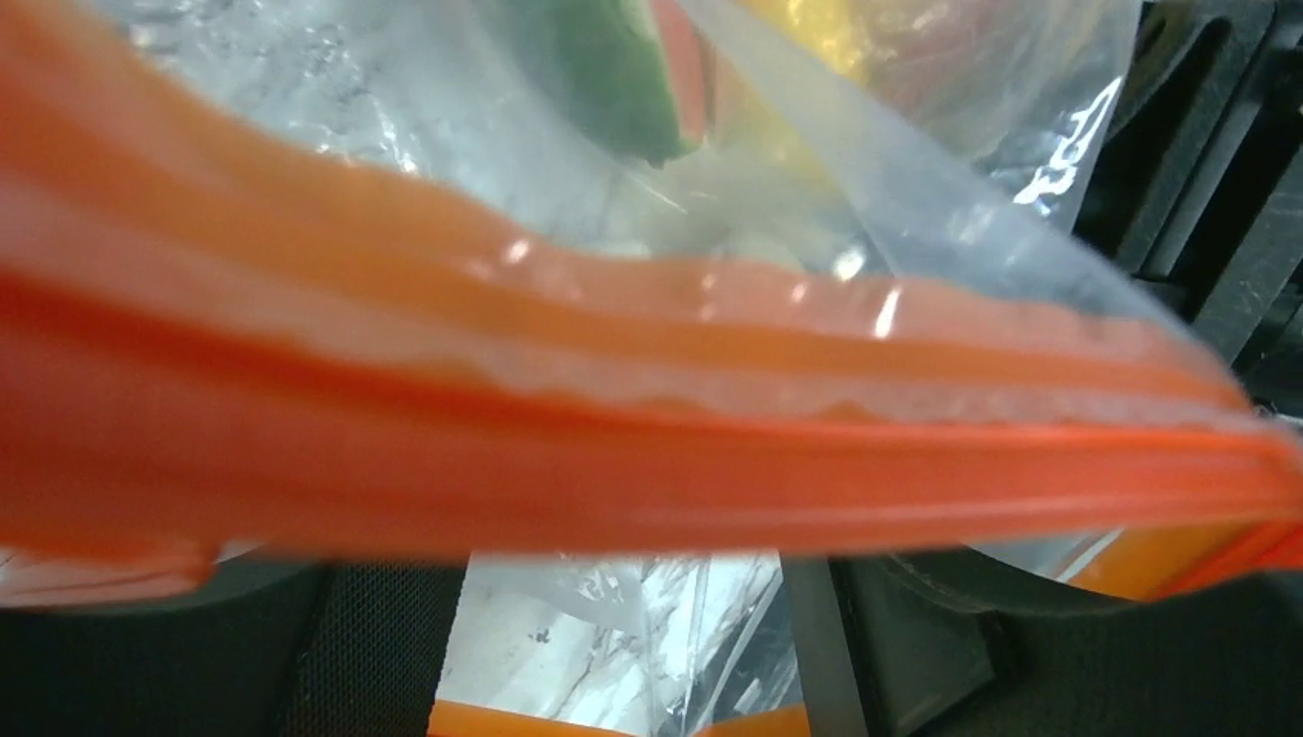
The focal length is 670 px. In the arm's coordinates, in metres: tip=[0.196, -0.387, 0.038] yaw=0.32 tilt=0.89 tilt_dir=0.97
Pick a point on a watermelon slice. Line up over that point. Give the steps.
Watermelon slice: at (609, 54)
Spot straight below the gripper: (575, 434)
Gap right in the image ≈ 0.016 m
Gap up in the image ≈ 0.084 m
Image right, in the arm's axes = (cos(yaw), sin(yaw)) = (cos(0.32), sin(0.32)) = (0.949, 0.315)
Image up, in the arm's axes = (-sin(yaw), cos(yaw)) = (-0.315, 0.949)
Move = gap right × image right + gap up × image up = 0.016 × (0.949, 0.315) + 0.084 × (-0.315, 0.949) = (-0.011, 0.085) m
Target = tip + move = (0.196, -0.387) + (-0.011, 0.085) = (0.185, -0.302) m
Distance to move = √((-0.011)² + 0.085²) = 0.086 m
Lined up to begin with (within 0.02 m)? 0.086 ≥ 0.02, so no
